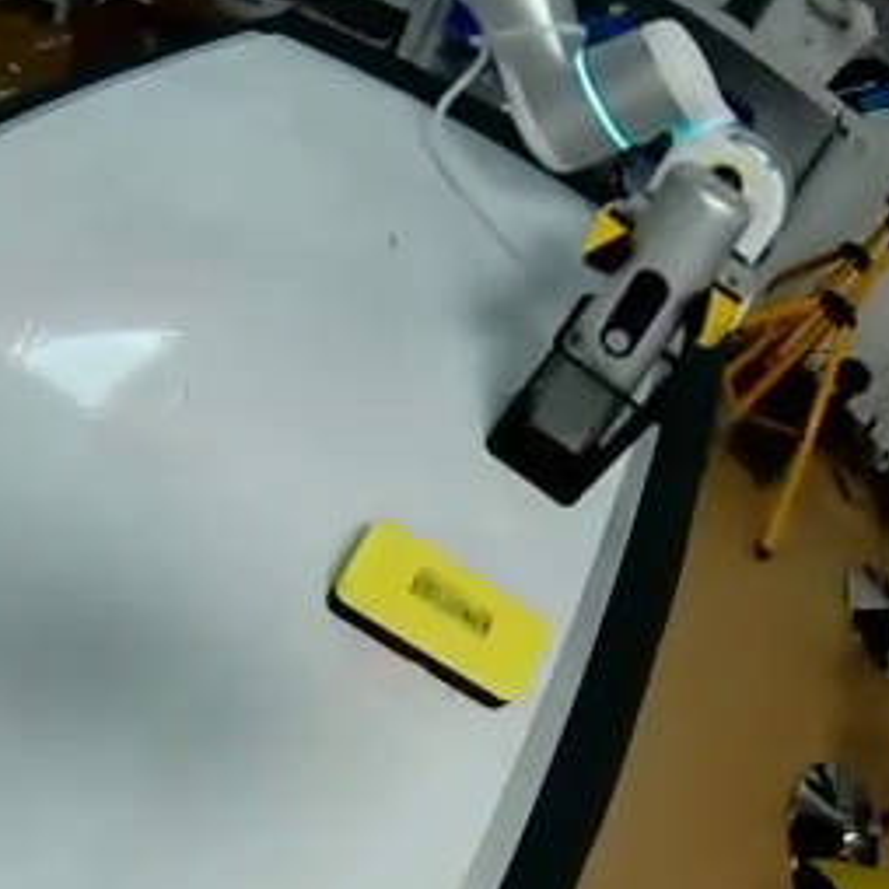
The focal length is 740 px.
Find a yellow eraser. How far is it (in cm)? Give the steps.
Position in the image: (407, 593)
Edge pixels: (352, 559), (536, 673)
Span in the image = √((536 - 352)² + (673 - 559)²) = 216 px
Actual span ≈ 11.0 cm
Depth = focal length · actual span / span in the image = 740 · 11.0 / 216 = 37.7 cm
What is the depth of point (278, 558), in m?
0.376
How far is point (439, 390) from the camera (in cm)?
48.0
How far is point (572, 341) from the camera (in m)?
0.397
